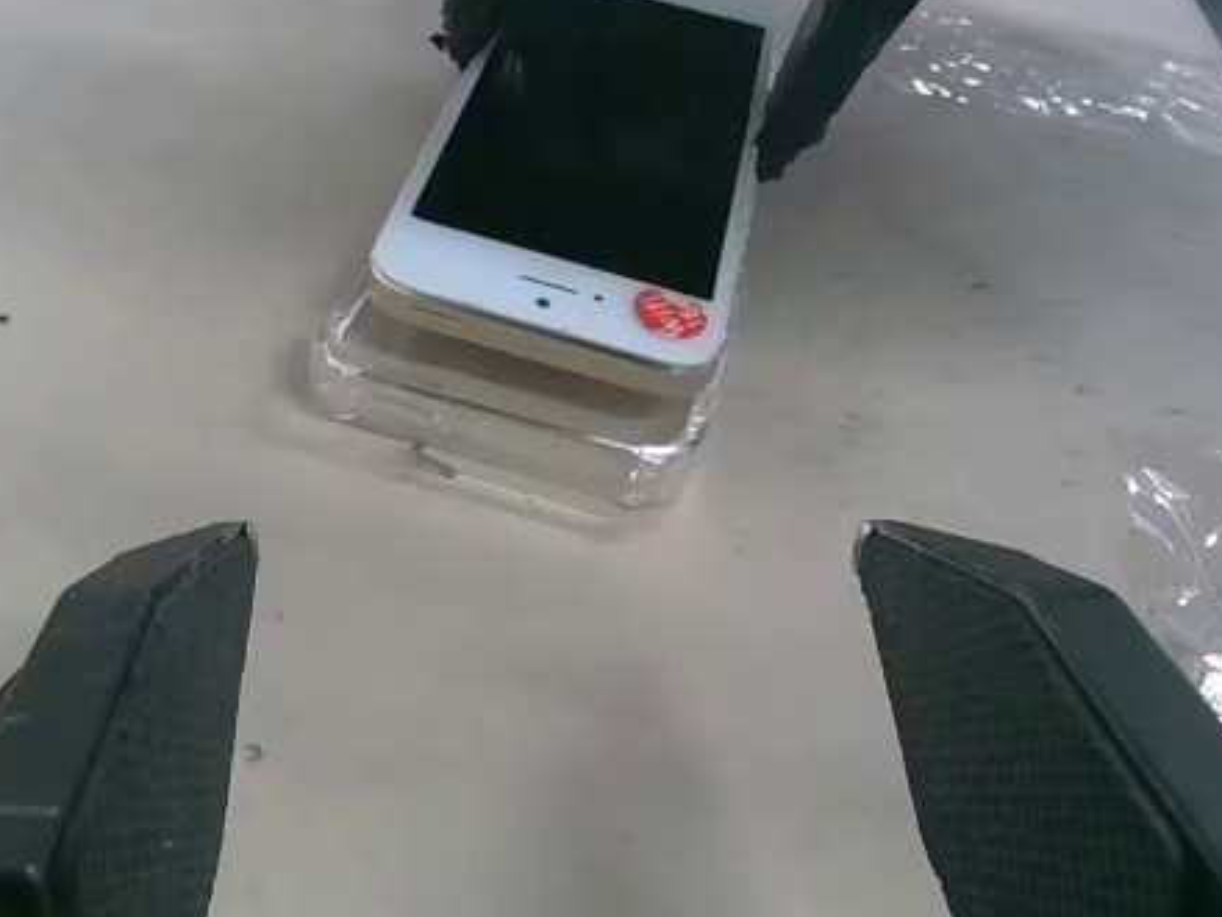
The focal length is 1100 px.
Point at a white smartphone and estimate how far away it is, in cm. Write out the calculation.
Location: (637, 168)
Edge pixels: (439, 117), (752, 204)
Size in pixels = √((752 − 439)² + (204 − 117)²) = 325 px
True size ≈ 5.2 cm
Depth = focal length × true size ÷ size in pixels = 1100 × 5.2 ÷ 325 = 17.6 cm
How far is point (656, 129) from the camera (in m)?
0.186
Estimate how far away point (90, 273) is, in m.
0.160
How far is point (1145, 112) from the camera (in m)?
0.241
